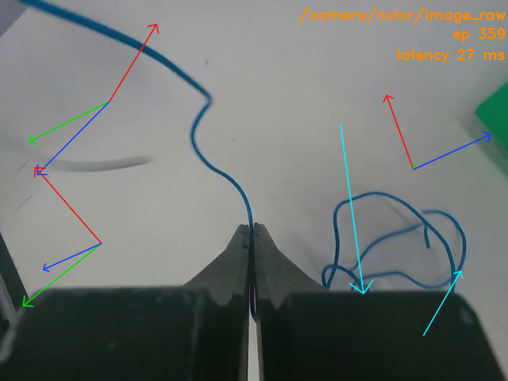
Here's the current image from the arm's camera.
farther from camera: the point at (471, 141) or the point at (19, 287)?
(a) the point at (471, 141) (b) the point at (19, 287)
b
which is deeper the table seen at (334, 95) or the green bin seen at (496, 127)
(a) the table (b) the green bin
a
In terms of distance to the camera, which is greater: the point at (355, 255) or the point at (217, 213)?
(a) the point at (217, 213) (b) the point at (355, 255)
a
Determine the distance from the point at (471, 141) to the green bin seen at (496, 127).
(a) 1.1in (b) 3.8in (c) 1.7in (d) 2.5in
a
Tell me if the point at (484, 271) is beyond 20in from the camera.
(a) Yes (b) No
b
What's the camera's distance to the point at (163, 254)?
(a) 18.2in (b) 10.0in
b
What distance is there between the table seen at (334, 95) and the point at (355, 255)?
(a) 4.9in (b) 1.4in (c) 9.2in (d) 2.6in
a
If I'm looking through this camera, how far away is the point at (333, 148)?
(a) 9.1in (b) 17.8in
a
